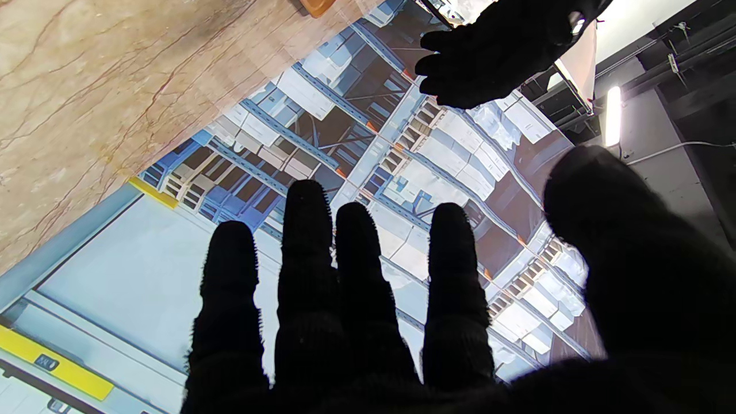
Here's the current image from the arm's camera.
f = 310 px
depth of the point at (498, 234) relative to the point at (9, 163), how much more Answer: 48.4 centimetres.
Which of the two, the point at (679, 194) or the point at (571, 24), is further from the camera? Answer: The point at (679, 194).
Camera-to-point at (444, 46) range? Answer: 29.3 centimetres.
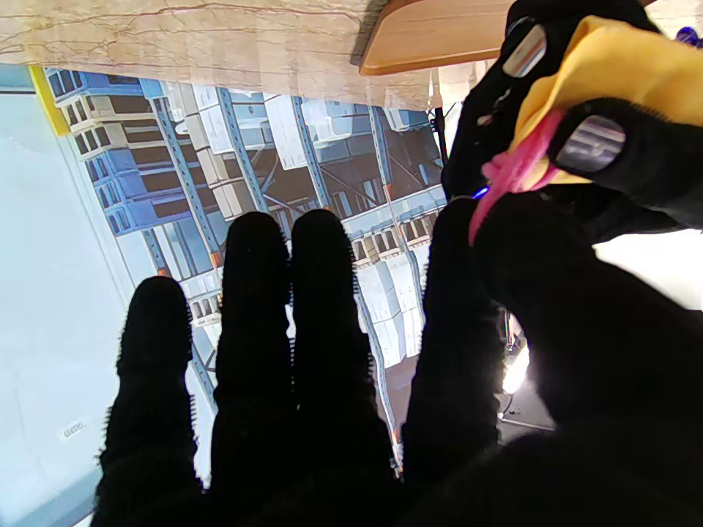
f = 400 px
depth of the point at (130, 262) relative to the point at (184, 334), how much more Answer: 30.1 centimetres.
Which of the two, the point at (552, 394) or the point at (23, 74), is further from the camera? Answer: The point at (23, 74).
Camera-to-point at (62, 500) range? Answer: 34.7 centimetres.
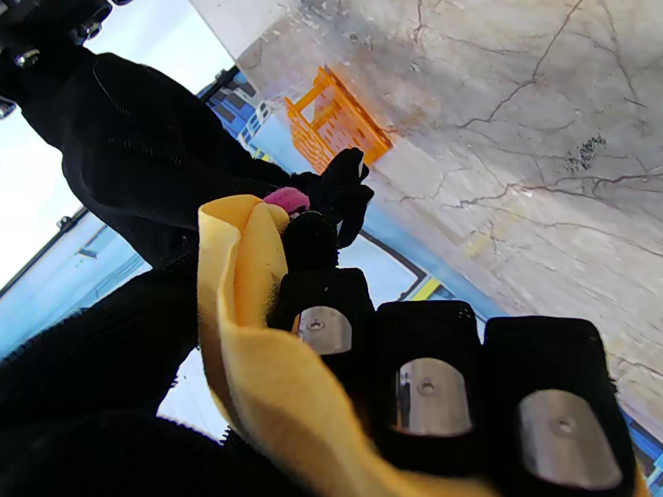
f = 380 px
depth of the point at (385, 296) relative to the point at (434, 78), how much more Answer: 35.1 centimetres.
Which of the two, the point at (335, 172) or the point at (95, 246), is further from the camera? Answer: The point at (95, 246).
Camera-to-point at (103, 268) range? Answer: 96.5 centimetres.
